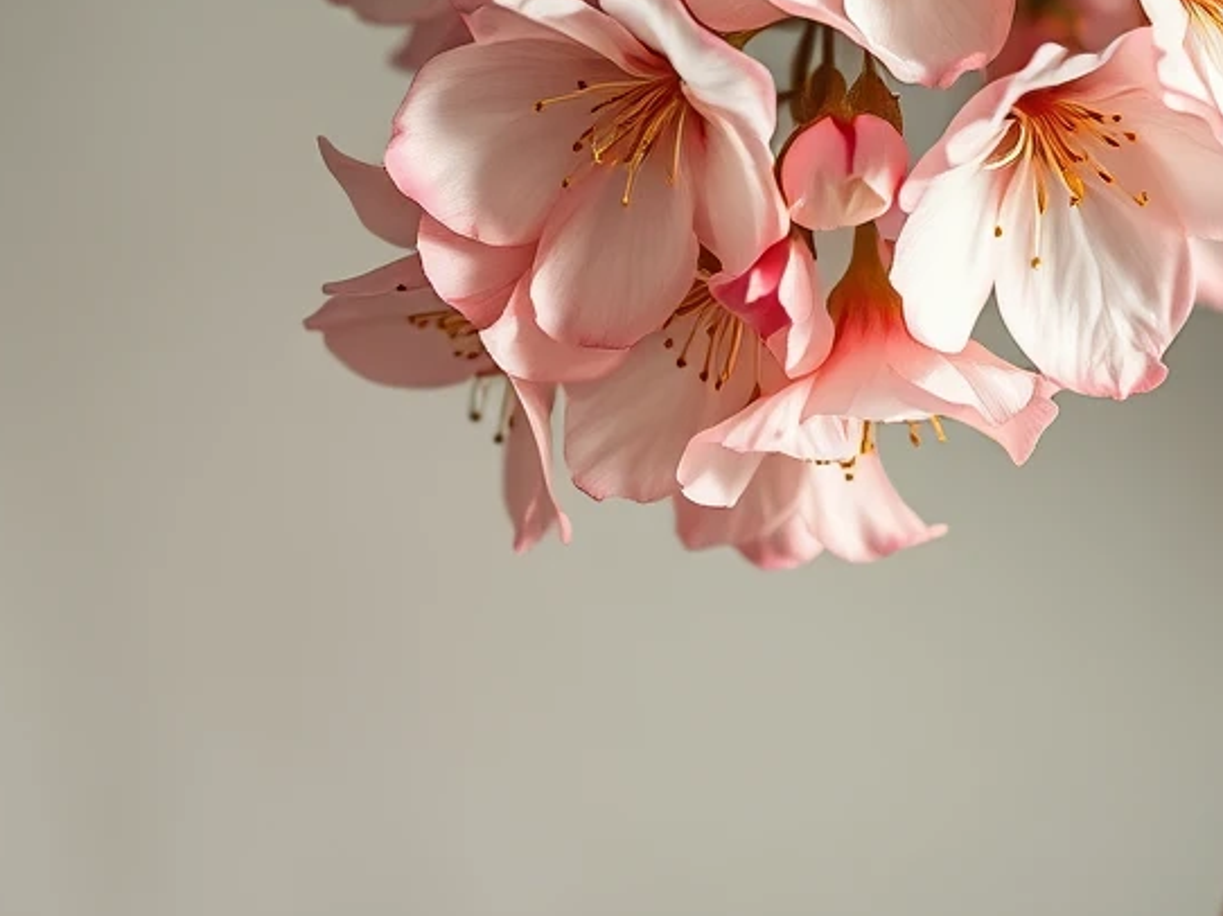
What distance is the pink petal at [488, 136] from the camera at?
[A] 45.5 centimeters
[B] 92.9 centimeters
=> [A]
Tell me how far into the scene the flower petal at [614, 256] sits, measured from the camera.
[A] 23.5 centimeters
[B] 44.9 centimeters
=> [B]
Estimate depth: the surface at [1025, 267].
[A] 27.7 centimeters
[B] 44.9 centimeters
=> [B]
